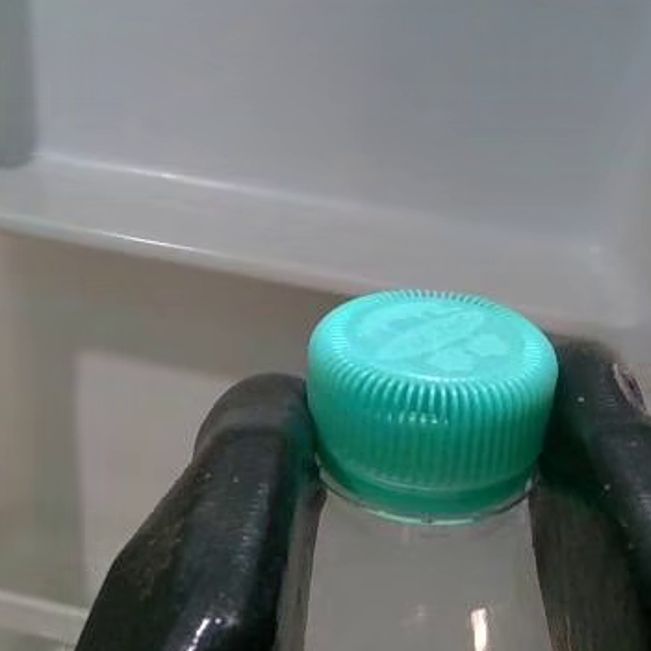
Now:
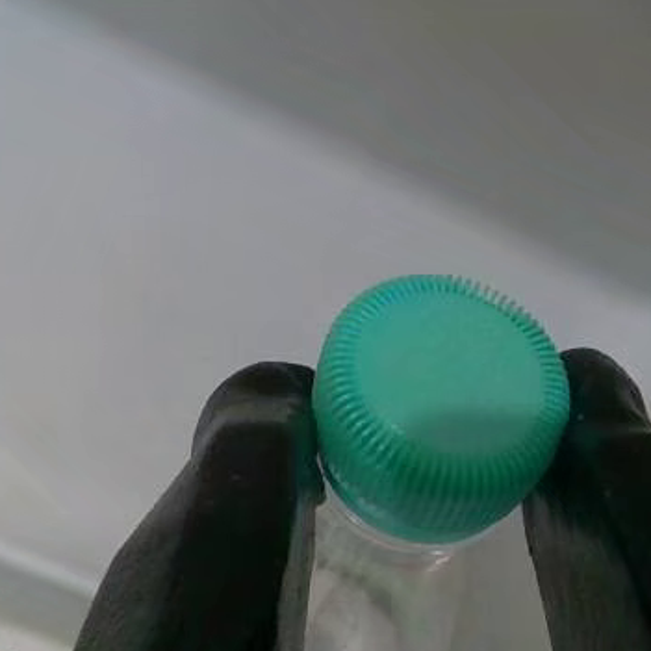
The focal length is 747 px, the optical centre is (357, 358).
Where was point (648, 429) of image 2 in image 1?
on the gripper
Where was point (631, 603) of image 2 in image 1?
on the gripper
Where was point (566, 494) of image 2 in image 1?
on the gripper
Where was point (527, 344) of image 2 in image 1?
moved
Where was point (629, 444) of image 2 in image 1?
on the gripper
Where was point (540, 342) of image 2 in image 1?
moved
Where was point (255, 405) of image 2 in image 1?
on the gripper
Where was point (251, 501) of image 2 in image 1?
on the gripper
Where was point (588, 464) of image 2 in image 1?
on the gripper
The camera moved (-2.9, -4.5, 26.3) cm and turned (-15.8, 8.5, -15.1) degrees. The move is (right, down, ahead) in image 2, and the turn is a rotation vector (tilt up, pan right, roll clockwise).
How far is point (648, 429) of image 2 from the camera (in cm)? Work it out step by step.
Same point in image 1: it moves with the camera, so can't triangulate
Estimated depth ≈ 7.8 cm
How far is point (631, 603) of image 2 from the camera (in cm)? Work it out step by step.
Same point in image 1: it moves with the camera, so can't triangulate
Estimated depth ≈ 6.4 cm
